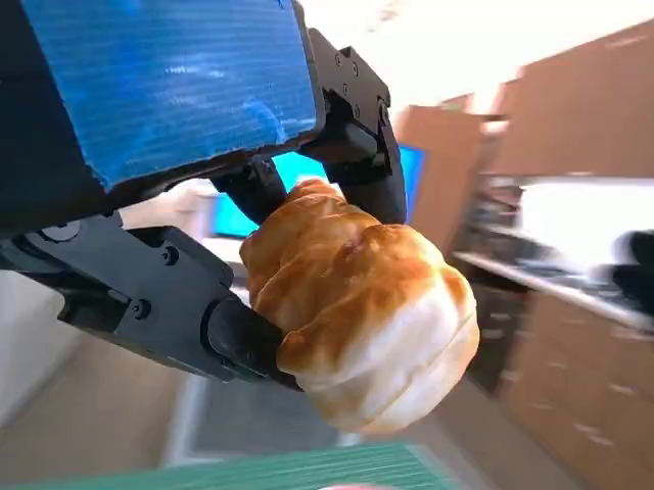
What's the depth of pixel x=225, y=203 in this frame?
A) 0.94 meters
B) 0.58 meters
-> A)
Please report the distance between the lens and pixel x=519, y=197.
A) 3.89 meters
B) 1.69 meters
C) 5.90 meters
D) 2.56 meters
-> D)
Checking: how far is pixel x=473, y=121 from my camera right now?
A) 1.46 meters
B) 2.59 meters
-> B)
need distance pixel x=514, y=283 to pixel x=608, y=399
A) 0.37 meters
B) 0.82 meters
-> B)
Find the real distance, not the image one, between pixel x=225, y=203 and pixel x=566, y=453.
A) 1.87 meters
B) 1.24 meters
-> A)
